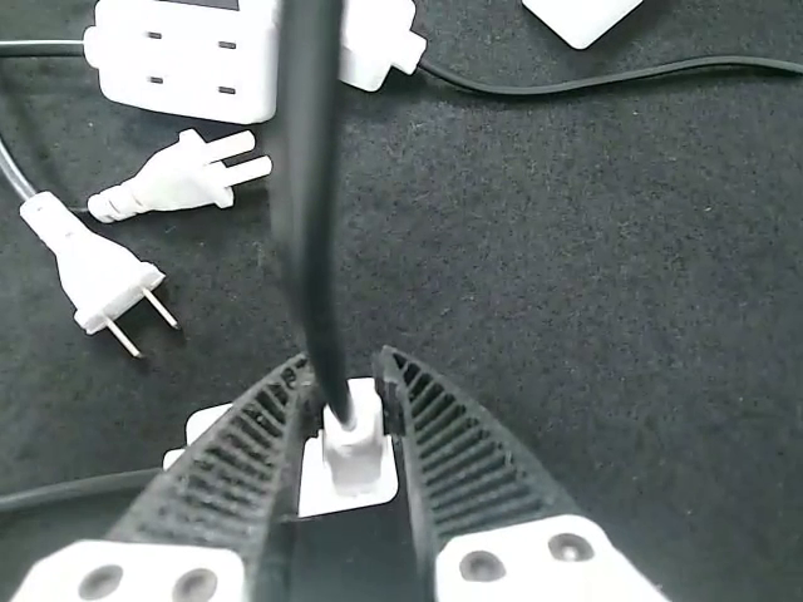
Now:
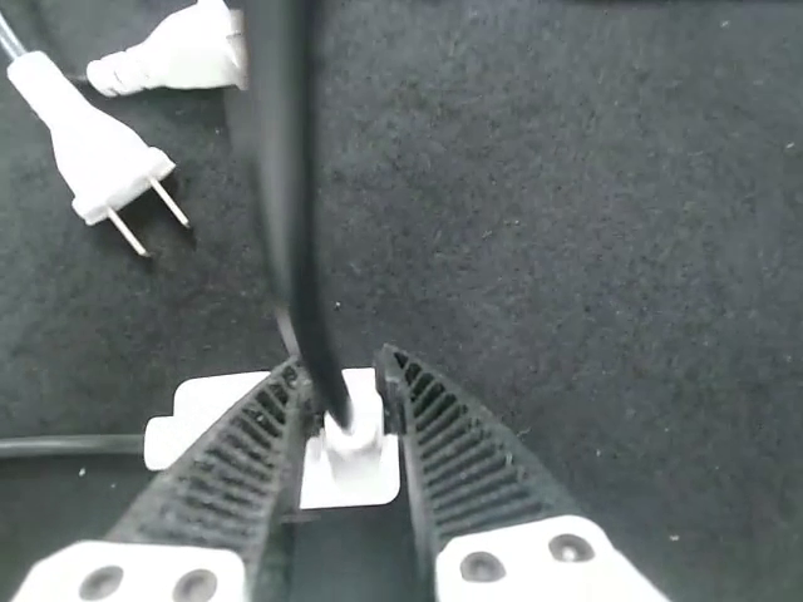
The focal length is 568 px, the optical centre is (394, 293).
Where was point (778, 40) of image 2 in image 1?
[685, 121]
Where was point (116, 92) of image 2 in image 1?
[112, 218]
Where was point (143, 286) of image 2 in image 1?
[138, 385]
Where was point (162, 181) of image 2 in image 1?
[153, 290]
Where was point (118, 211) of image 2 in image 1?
[115, 320]
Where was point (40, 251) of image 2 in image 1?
[46, 362]
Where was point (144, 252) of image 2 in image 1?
[139, 354]
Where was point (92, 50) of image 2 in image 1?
[92, 187]
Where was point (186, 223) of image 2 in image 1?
[175, 325]
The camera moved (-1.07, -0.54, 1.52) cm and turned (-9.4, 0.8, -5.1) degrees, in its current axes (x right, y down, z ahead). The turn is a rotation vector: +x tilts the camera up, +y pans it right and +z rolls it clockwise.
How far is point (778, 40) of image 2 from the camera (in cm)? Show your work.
Match in image 1: (685, 121)
Lens distortion: small
With the camera's turn undone = (685, 121) rotated by (9.4, -0.8, 5.1) degrees = (712, 43)
Disparity in x = 712 - 778 = -66 px
Pixels from centre = 712 - 394 = 318 px
Depth = (focal length * move right - pixels from centre * move ahead) / disparity = (568 * (-1.07) - 318 * 1.52) / (-66) = (-607.76 - 483.36) / (-66) = -1091.12 / (-66) = 16.5 cm
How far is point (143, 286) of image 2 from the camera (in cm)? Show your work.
Match in image 1: (138, 385)
Lens distortion: small
With the camera's turn undone = (138, 385) rotated by (9.4, -0.8, 5.1) degrees = (128, 268)
Disparity in y = 268 - 286 = -18 px
Pixels from centre = 268 - 293 = -25 px
Depth = (focal length * move down - pixels from centre * move ahead) / disparity = (568 * (-0.54) - (-25) * 1.52) / (-18) = (-306.72 - (-38)) / (-18) = -268.72 / (-18) = 14.9 cm
